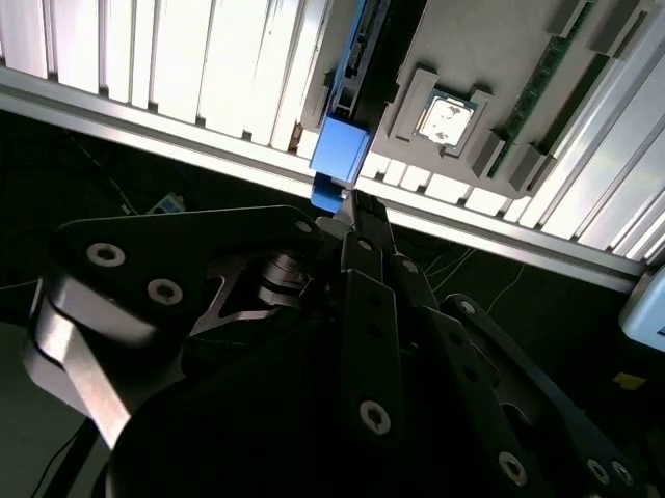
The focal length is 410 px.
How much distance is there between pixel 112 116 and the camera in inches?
13.53

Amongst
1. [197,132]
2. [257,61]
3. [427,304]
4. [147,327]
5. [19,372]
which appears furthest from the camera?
[19,372]

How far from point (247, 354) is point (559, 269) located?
0.41 meters

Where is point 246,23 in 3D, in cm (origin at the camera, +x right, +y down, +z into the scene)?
(-6.2, -16.5, 30.0)

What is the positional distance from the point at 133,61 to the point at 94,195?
1158 millimetres

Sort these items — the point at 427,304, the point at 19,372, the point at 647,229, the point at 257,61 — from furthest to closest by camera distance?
the point at 19,372 > the point at 647,229 > the point at 257,61 > the point at 427,304

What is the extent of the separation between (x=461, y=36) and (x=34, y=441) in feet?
5.56

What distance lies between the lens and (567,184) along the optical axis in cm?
36.0

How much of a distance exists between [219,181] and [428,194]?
1.01 m

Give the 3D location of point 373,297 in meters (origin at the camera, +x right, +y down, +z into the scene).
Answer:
(0.010, 0.012, 0.096)

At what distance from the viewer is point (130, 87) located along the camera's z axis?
32.9cm

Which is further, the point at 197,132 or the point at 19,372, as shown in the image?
the point at 19,372

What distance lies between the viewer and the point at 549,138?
323mm

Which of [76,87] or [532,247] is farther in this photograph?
[532,247]

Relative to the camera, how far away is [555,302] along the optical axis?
4.985 feet

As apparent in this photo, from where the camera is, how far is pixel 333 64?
0.31 m

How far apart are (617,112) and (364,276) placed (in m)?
0.34

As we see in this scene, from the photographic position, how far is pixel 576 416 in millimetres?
94

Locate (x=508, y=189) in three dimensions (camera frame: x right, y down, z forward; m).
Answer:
(0.154, -0.050, 0.357)

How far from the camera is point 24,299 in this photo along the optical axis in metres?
1.56

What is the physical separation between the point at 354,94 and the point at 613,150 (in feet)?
0.93

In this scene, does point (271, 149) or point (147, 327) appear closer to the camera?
point (147, 327)

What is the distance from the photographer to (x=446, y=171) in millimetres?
350
